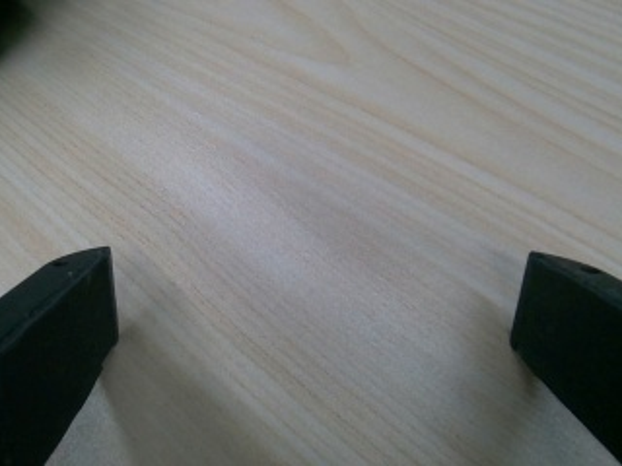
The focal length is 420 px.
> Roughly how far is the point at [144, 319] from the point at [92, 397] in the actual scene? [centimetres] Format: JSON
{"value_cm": 2.0}
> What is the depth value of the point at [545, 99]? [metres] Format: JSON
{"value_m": 0.140}
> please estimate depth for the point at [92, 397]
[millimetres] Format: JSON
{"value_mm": 89}
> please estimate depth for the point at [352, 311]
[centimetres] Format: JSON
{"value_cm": 10.4}
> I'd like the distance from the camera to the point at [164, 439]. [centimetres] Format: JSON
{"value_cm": 8.7}
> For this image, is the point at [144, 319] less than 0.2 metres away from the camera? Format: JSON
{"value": true}
